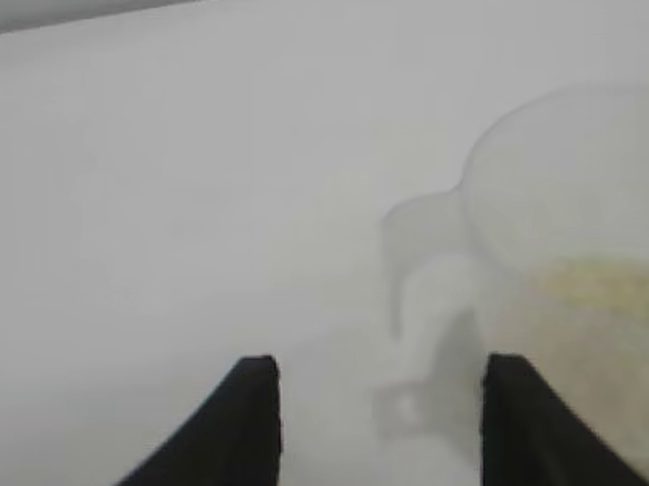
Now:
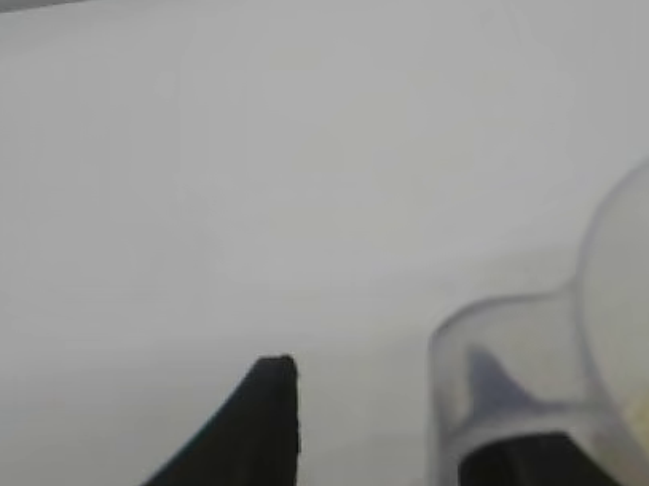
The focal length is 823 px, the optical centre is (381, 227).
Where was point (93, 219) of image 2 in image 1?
[130, 168]
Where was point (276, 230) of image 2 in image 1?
[278, 171]
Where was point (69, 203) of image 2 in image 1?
[108, 157]
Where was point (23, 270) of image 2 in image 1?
[79, 208]
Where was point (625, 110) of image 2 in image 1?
[552, 70]
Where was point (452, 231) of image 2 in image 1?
[416, 166]
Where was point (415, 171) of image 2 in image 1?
[386, 122]
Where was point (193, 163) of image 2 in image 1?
[206, 123]
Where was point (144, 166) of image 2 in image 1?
[166, 127]
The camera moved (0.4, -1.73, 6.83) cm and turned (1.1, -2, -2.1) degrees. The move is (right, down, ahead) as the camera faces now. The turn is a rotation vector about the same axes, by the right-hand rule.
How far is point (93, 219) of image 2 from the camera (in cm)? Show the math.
Same point in image 1: (130, 168)
Lens distortion: small
Without the rotation = (130, 168) rotated by (-1.1, 2, 2.1) degrees = (163, 176)
Shift in x = 163 - 93 = 70 px
Pixels from centre = 163 - 381 = -218 px
Depth = (focal length × move right - pixels from centre × move ahead) / shift = (823 × 0.4 - (-218) × 6.83) / 70 = (329.2 - (-1488.94)) / 70 = 1818.14 / 70 = 26.0 cm
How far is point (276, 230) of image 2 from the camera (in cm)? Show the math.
Same point in image 1: (278, 171)
Lens distortion: small
Without the rotation = (278, 171) rotated by (-1.1, 2, 2.1) degrees = (309, 184)
Shift in y = 184 - 230 = -46 px
Pixels from centre = 184 - 227 = -43 px
Depth = (focal length × move down - pixels from centre × move ahead) / shift = (823 × (-1.73) - (-43) × 6.83) / (-46) = (-1423.79 - (-293.69)) / (-46) = -1130.1 / (-46) = 24.6 cm
